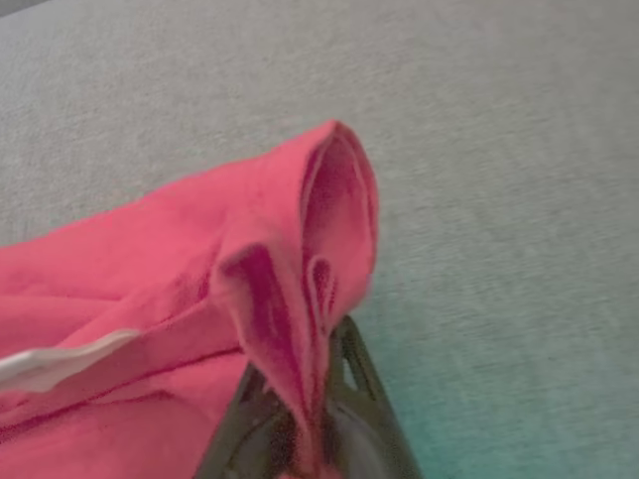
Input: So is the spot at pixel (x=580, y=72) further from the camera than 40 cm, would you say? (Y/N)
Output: N
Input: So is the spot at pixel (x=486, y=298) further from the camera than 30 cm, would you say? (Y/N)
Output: N
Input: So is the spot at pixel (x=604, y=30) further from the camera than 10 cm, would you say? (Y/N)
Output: Y
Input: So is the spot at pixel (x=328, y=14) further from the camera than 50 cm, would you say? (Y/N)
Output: N
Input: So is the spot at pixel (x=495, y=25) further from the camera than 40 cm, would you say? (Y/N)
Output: N
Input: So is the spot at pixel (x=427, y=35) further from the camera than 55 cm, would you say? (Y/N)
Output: N
